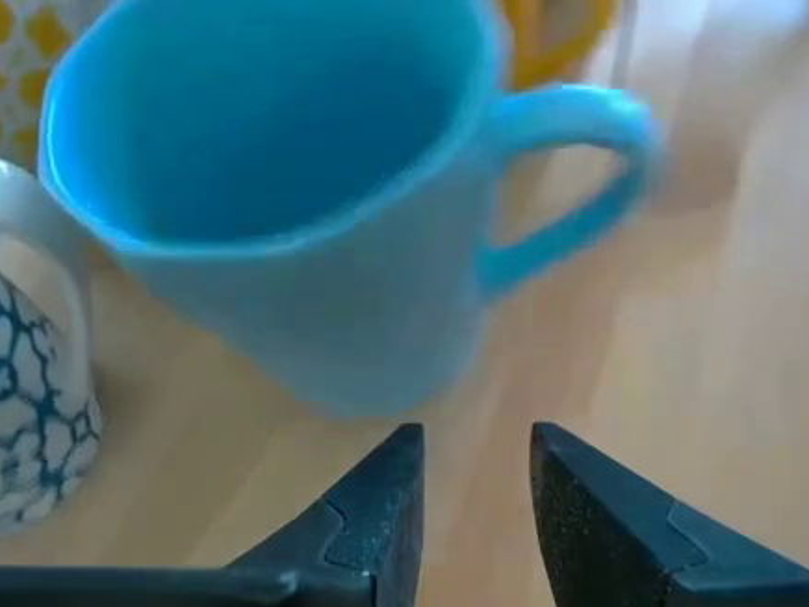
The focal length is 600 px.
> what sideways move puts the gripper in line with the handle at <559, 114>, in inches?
0.7 inches right
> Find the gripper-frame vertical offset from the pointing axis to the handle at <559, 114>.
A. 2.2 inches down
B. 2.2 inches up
B
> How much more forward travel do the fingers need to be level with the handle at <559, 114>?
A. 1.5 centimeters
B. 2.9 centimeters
B
